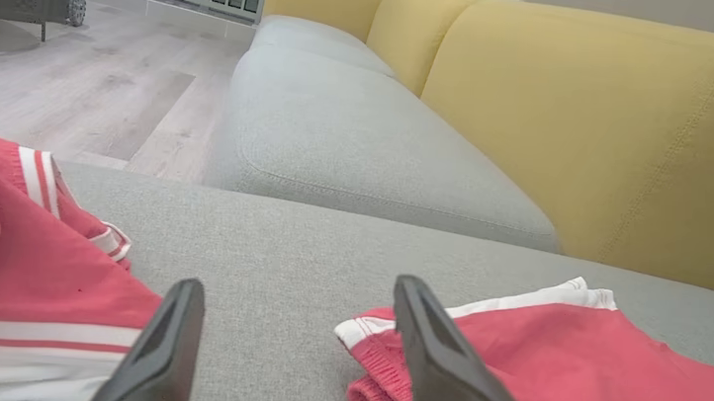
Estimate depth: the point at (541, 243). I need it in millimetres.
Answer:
The depth is 798 mm.
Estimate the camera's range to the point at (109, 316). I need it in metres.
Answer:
That's 0.215 m.
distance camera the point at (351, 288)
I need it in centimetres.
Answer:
Roughly 36.6 cm from the viewpoint.
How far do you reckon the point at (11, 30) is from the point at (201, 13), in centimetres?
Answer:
Approximately 173.8 cm.
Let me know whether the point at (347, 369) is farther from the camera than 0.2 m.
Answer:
Yes.
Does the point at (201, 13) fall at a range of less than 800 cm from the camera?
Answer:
Yes.
